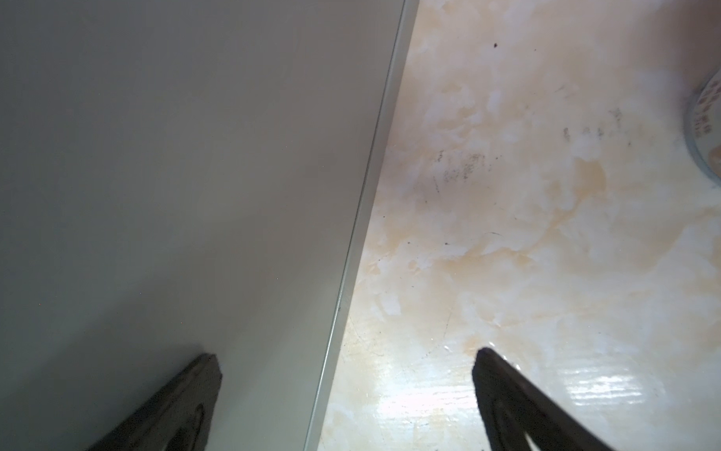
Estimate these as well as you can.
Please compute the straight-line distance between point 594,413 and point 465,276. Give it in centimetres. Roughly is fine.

around 9 centimetres

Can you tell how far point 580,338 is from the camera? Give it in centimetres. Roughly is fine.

around 15 centimetres

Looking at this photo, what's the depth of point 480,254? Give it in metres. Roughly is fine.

around 0.17 metres

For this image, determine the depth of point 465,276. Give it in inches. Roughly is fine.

around 7 inches

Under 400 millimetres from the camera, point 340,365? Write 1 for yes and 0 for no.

1

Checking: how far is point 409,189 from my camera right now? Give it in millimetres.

around 188 millimetres

